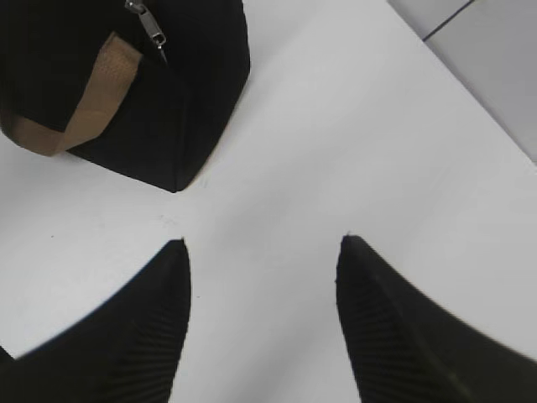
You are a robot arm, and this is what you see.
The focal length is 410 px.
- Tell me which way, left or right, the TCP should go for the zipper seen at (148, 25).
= left
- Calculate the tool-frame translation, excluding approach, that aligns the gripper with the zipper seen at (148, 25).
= left 72 mm, up 57 mm
